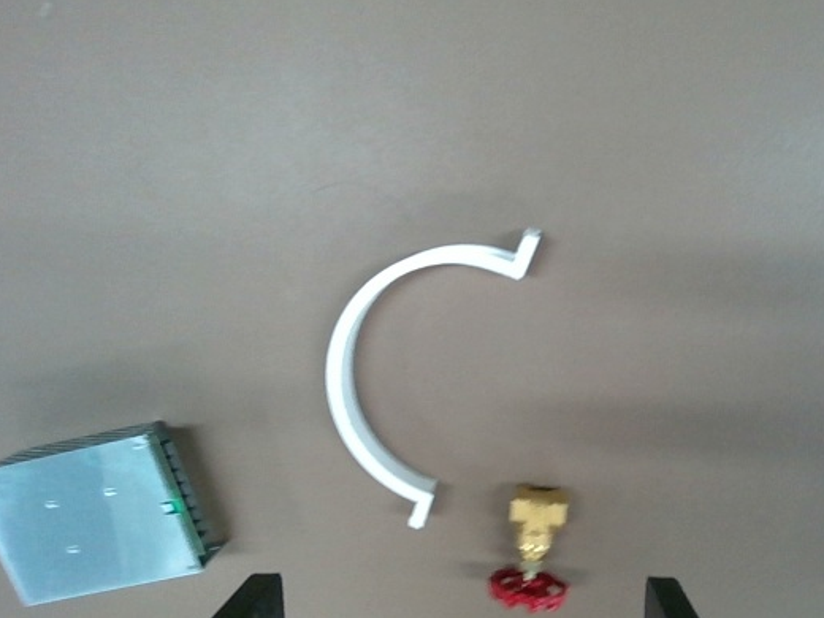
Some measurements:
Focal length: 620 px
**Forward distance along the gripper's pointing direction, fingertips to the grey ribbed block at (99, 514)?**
Roughly 8.7 in ahead of the tips.

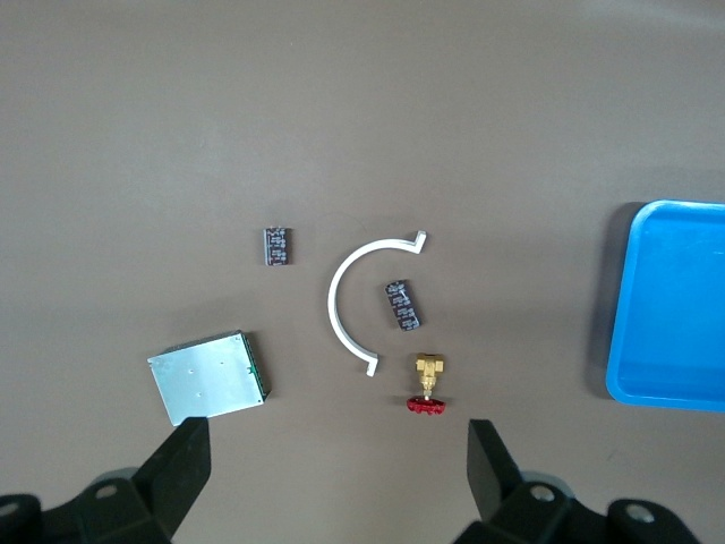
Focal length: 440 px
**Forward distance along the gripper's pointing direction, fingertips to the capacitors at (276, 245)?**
Roughly 15.6 in ahead of the tips.

